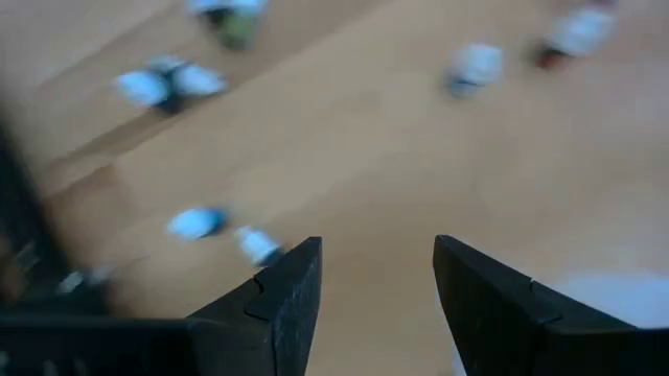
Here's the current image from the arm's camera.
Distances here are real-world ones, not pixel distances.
Pixel (518, 69) and pixel (151, 47) are 25.7 cm apart.
Pixel (506, 44) appears at a camera distance of 22.9 cm.
Pixel (93, 113) has a depth from the camera of 24.0 cm.
From the lens, pixel (518, 69) is about 22.8 cm away.
Relative to the camera, pixel (232, 254) sits at a depth of 23.1 cm.
The scene depth at pixel (151, 47) is 24.0 cm.
From the viewpoint of this photo, pixel (364, 45) is 23.3 cm away.
The photo places pixel (534, 247) at a depth of 22.2 cm.
